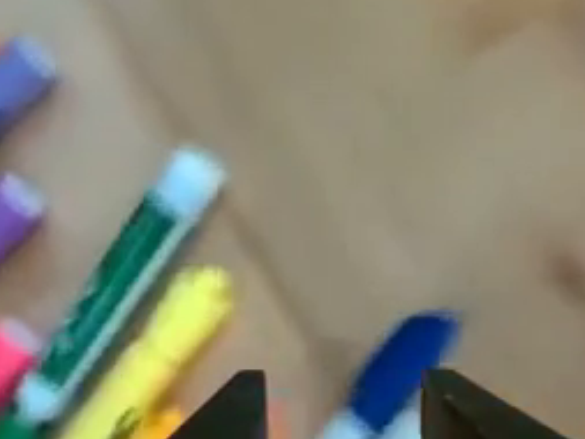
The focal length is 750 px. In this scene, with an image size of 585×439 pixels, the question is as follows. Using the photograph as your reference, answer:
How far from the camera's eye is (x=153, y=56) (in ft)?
0.836

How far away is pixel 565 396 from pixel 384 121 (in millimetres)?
92

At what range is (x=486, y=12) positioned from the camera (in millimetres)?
222

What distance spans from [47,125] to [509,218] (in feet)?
0.515

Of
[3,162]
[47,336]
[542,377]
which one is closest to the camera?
[542,377]

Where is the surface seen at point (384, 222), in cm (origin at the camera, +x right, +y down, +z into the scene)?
(2.7, 0.1, 21.8)

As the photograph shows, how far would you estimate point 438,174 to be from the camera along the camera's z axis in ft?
0.711

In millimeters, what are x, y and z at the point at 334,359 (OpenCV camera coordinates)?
(12, 40, 214)

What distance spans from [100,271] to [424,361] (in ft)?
0.325

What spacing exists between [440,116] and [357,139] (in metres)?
0.025

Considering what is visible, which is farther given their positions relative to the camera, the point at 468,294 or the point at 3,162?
the point at 3,162

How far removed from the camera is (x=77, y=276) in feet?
0.804

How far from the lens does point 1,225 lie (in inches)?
9.54

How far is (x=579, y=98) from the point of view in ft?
0.686

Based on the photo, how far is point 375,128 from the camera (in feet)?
0.739

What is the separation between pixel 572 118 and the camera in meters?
0.208

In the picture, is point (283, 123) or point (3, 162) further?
point (3, 162)

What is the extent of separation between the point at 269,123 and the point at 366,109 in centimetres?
3.1

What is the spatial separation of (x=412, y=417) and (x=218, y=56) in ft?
0.425

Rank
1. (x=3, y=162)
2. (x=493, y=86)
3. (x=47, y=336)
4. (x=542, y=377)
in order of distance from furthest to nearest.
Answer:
(x=3, y=162) → (x=47, y=336) → (x=493, y=86) → (x=542, y=377)

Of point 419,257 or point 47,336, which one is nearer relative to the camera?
point 419,257

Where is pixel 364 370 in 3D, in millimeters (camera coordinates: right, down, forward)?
(20, 42, 204)

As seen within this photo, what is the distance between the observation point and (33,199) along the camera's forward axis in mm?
250
